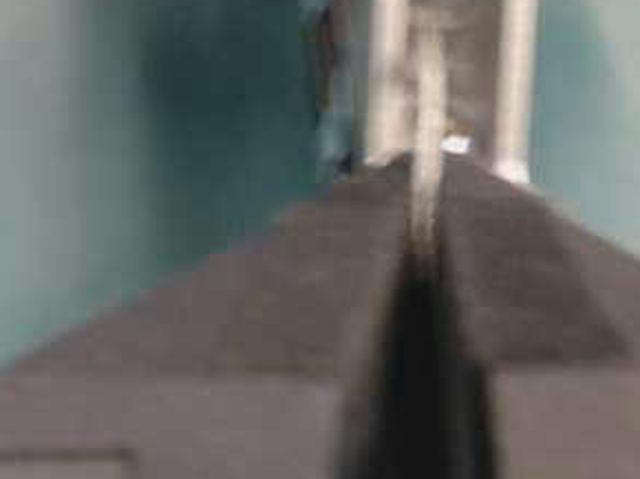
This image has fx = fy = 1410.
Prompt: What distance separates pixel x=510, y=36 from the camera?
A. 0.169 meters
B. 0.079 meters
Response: A

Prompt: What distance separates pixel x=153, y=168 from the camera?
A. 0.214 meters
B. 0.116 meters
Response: A

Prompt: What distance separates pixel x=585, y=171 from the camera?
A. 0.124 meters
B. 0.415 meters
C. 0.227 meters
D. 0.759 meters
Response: C

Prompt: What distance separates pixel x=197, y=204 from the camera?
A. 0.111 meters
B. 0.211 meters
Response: B

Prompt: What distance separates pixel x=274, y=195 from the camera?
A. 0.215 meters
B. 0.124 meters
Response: A

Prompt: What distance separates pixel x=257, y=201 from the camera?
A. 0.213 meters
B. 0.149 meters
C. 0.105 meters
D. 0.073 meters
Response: A

